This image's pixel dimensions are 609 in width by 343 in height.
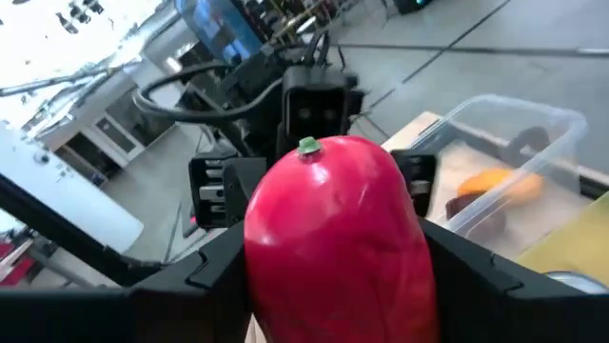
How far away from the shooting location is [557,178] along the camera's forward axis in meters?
0.39

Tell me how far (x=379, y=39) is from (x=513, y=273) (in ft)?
15.49

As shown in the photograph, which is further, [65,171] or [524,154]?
[65,171]

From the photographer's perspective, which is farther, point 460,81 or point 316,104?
point 460,81

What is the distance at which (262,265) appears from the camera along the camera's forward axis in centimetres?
7.6

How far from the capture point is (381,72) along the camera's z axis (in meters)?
3.48

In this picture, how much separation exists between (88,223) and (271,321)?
4192 mm

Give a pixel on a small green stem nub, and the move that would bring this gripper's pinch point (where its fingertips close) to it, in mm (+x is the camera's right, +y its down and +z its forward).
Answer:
[306, 146], offset (-10, -26, -23)

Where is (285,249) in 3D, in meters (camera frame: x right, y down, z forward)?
(-0.004, 0.018, 0.073)

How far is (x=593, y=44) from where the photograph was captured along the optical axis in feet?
6.17

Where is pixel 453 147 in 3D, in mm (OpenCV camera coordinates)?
(326, -54, 672)

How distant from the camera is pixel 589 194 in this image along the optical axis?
0.43 m

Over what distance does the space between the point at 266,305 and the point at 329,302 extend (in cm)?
1.7

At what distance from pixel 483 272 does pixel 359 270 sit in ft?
0.09

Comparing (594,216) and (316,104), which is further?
(594,216)

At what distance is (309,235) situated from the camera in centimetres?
7.2

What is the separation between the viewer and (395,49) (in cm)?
373.3

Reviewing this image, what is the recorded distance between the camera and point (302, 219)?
73 millimetres
